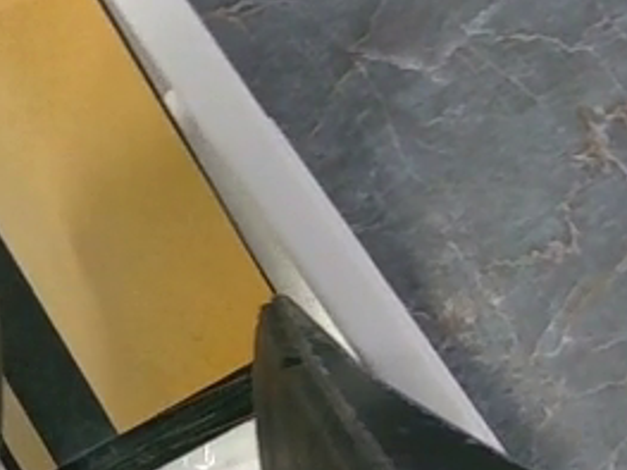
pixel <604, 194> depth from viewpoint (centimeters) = 19
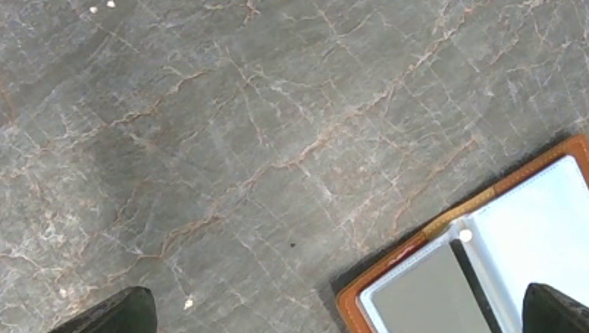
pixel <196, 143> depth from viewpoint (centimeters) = 28
